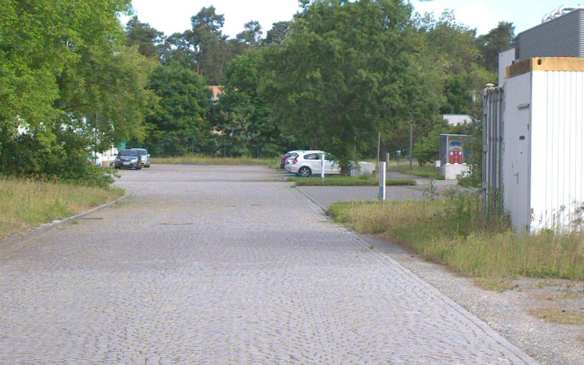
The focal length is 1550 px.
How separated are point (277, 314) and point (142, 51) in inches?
1337

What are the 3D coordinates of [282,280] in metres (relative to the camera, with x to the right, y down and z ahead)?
(-0.11, 1.16, 18.59)

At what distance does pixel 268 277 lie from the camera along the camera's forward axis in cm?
1888

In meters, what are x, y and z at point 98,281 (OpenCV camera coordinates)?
(-2.30, 1.18, 18.49)

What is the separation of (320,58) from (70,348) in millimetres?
63449

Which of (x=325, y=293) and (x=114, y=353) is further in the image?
(x=325, y=293)

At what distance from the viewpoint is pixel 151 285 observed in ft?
58.9

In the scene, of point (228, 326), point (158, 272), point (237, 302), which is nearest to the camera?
point (228, 326)

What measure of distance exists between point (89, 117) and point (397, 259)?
2657cm

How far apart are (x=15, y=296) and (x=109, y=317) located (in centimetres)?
245

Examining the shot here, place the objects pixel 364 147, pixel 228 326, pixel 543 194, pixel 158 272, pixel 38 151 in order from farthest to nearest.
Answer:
1. pixel 364 147
2. pixel 38 151
3. pixel 543 194
4. pixel 158 272
5. pixel 228 326

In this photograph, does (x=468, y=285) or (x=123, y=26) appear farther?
(x=123, y=26)

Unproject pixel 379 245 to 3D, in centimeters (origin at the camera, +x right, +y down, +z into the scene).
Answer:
(146, 104, 2593)

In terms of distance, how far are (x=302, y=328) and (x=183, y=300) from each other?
2.93 meters

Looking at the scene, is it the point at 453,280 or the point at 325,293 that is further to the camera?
the point at 453,280

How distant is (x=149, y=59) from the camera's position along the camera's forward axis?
4879 centimetres

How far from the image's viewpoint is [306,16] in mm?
78970

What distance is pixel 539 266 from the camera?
19350 mm

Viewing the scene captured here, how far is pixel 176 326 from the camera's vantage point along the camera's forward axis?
1346 centimetres

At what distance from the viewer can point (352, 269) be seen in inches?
793

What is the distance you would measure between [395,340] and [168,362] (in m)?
2.19

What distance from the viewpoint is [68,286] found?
58.2 ft

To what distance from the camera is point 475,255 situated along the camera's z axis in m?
19.9
